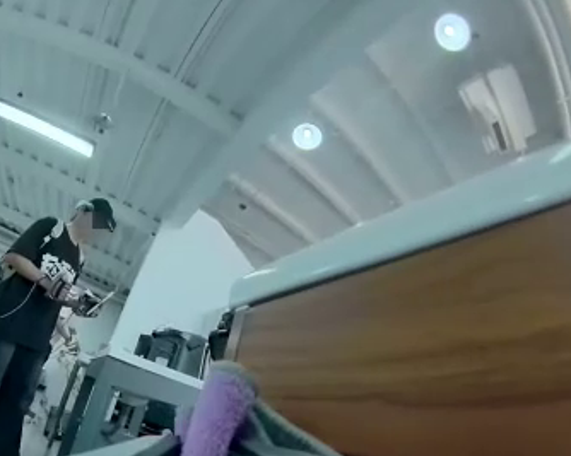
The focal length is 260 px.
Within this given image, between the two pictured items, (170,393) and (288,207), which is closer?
(170,393)

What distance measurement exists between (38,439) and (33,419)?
18.98 inches

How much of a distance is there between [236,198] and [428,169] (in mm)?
4808

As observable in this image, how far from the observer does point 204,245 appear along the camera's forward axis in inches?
166.53

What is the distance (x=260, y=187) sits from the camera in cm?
730.8

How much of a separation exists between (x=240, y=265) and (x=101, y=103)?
10.982 ft

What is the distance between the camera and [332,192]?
7396 millimetres

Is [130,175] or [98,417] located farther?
[130,175]

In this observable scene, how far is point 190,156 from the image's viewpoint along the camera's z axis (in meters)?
2.657

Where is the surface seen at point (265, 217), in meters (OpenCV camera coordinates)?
(-0.561, -0.306, 7.820)

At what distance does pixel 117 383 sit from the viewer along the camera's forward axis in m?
0.558

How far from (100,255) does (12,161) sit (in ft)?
7.821

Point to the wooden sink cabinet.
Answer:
[508, 330]

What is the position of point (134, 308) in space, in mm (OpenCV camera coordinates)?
(-1612, 811, 2359)

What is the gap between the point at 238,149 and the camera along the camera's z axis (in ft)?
7.490

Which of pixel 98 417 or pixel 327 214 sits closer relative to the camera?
pixel 98 417

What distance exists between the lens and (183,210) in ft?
9.462

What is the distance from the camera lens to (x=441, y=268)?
0.092 m
